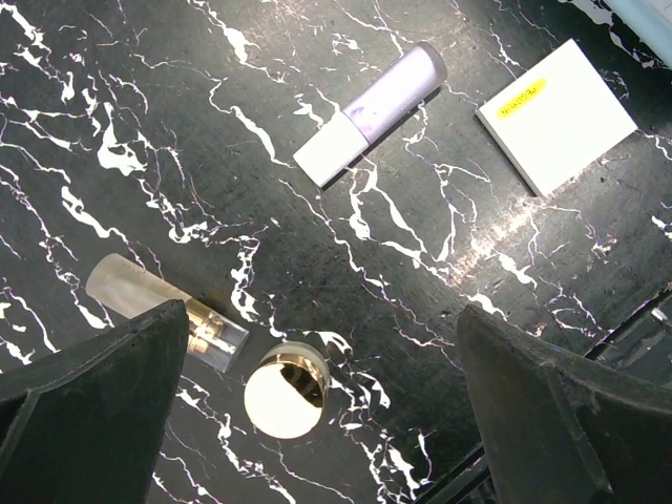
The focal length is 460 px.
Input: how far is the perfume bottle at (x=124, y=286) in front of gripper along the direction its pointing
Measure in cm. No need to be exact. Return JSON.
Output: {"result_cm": 11}
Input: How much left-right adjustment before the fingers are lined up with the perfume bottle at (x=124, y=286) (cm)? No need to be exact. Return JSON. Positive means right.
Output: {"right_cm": -14}
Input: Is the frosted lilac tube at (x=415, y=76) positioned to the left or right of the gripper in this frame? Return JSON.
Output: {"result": "right"}
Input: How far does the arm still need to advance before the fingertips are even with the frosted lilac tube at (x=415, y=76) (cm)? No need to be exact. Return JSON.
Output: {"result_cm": 20}
